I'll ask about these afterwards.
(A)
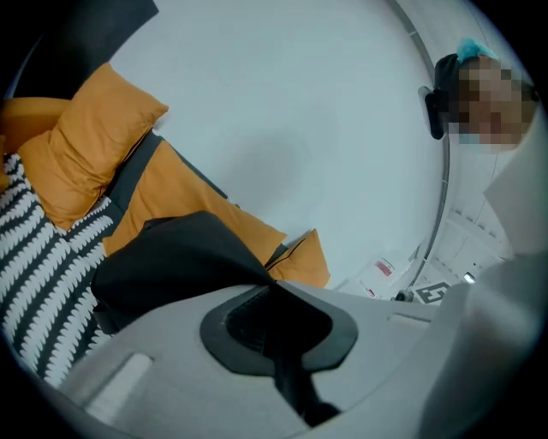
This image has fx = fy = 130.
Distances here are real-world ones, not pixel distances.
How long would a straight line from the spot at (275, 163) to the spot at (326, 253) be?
25.4 inches
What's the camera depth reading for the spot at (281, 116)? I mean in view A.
16.5 inches
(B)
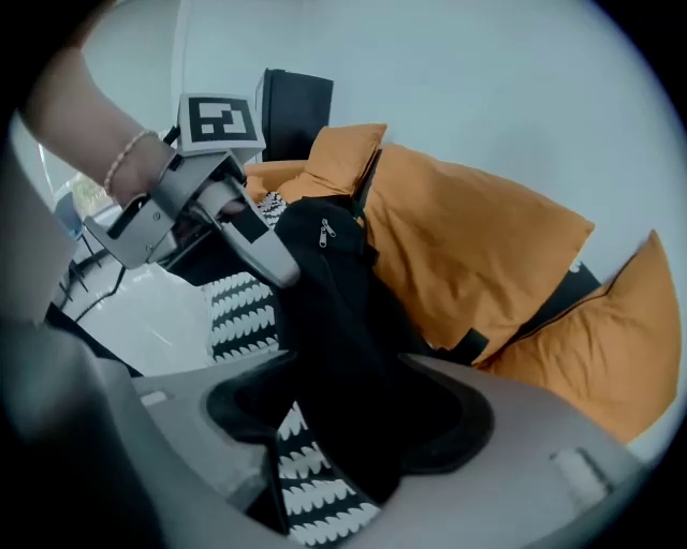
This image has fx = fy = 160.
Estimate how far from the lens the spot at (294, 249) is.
8.9 inches
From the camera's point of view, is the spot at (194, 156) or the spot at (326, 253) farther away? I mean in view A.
The spot at (326, 253)
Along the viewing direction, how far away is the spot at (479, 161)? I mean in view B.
12.0 inches
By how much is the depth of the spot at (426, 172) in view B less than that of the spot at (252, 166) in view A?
7.6 inches
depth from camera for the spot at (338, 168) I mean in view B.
21.2 inches
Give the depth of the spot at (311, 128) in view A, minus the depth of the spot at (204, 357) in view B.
8.7 inches
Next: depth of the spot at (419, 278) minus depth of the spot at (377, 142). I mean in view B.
-7.2 inches
